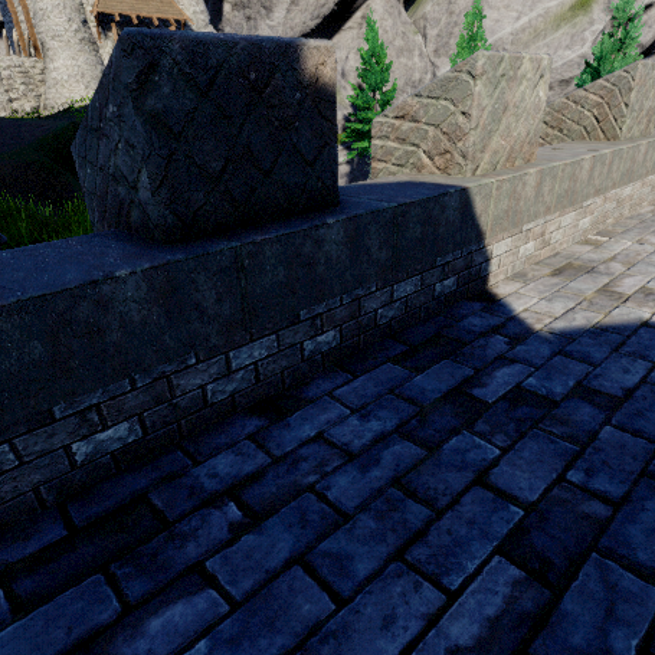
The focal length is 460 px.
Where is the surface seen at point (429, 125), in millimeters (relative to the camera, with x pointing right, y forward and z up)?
(972, 4506, 1897)

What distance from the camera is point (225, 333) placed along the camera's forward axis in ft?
8.72

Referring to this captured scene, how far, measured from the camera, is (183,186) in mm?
2538

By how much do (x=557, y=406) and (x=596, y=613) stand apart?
4.63 feet

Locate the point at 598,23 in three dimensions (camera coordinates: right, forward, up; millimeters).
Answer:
(21142, 37573, 23563)

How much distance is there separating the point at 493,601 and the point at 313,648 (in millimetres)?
717

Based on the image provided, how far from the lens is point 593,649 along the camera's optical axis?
1545 mm

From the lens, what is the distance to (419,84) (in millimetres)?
41786

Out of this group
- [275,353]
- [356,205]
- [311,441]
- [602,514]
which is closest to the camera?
[602,514]

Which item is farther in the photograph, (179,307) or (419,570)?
(179,307)

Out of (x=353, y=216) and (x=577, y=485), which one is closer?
(x=577, y=485)

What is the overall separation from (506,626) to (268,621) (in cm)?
89

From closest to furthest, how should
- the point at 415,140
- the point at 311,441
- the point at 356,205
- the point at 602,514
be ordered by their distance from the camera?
1. the point at 602,514
2. the point at 311,441
3. the point at 356,205
4. the point at 415,140

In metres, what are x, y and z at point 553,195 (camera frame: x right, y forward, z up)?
(2.45, 5.10, 1.42)

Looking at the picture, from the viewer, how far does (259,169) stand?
283cm

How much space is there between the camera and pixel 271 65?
2.69m

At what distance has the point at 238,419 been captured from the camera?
2845 mm

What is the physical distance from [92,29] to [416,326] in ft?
110

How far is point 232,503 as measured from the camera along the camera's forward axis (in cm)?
223

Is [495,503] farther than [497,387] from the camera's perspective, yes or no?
No

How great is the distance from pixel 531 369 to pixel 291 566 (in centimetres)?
223

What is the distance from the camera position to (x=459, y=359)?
344cm

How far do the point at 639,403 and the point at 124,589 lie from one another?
9.87 feet
